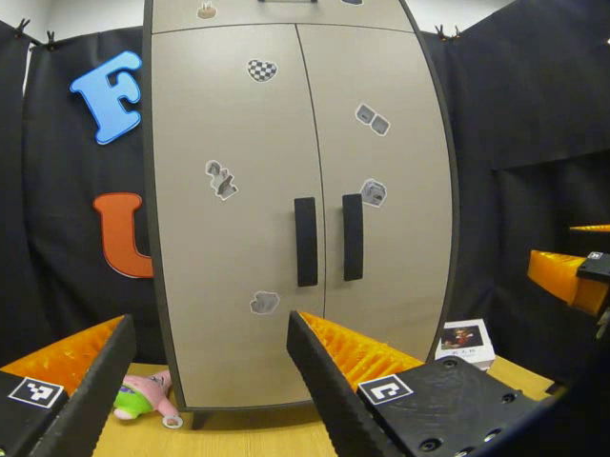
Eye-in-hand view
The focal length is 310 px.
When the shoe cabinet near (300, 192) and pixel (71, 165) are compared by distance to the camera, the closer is the shoe cabinet near (300, 192).
